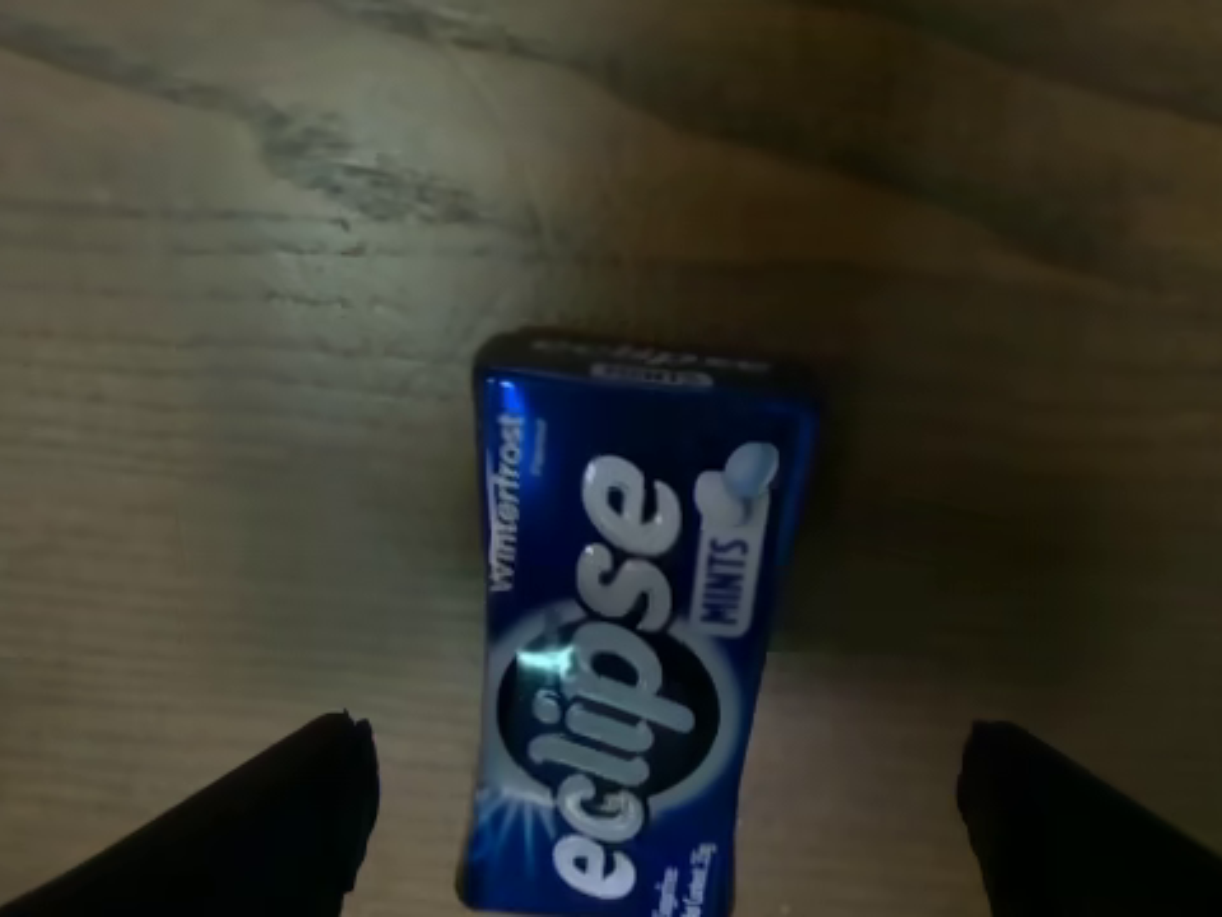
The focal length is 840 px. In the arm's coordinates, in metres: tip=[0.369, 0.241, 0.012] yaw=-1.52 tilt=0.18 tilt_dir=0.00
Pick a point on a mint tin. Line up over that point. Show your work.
Mint tin: at (630, 635)
Spot straight below the gripper: (680, 722)
Error right in the picture ≈ -0.006 m
Error up in the picture ≈ 0.011 m
Picture right, in the arm's axes = (cos(yaw), sin(yaw)) = (cos(-1.52), sin(-1.52)) = (0.051, -0.999)
Picture up, in the arm's axes = (-sin(yaw), cos(yaw)) = (0.999, 0.051)
Move = error right × picture right + error up × picture up = -0.006 × (0.051, -0.999) + 0.011 × (0.999, 0.051) = (0.011, 0.007) m
Target = tip + move = (0.369, 0.241) + (0.011, 0.007) = (0.380, 0.248) m
Length of the move = √(0.011² + 0.007²) = 0.013 m
Lined up to begin with (within 0.02 m)? 0.013 < 0.02, so yes
